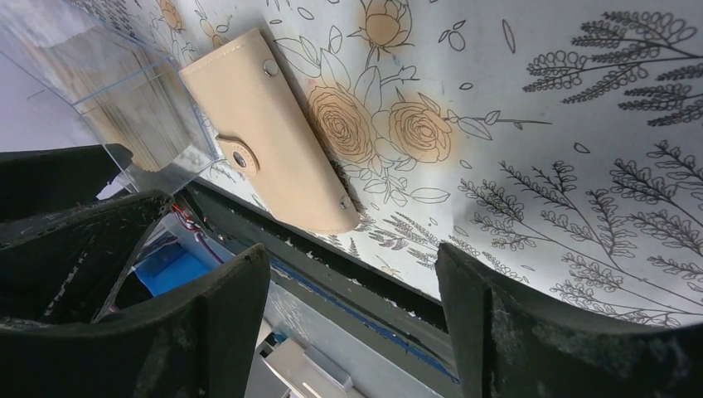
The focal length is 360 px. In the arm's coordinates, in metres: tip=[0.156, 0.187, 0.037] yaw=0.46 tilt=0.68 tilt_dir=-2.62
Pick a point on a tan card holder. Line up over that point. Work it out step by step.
Tan card holder: pixel (233, 79)
Where the gripper would land: (398, 197)
Offset right in the image ≈ -0.078 m
Offset up in the image ≈ 0.041 m
Image right, in the arm's axes = (cos(yaw), sin(yaw)) = (cos(0.46), sin(0.46)) = (0.896, 0.444)
Image up, in the arm's axes = (-sin(yaw), cos(yaw)) = (-0.444, 0.896)
Move = offset right × image right + offset up × image up = -0.078 × (0.896, 0.444) + 0.041 × (-0.444, 0.896) = (-0.088, 0.002) m
Goal = tip + move = (0.156, 0.187) + (-0.088, 0.002) = (0.068, 0.189) m
Distance to move = √((-0.088)² + 0.002²) = 0.088 m
Lined up already (within 0.02 m)? 0.088 ≥ 0.02, so no
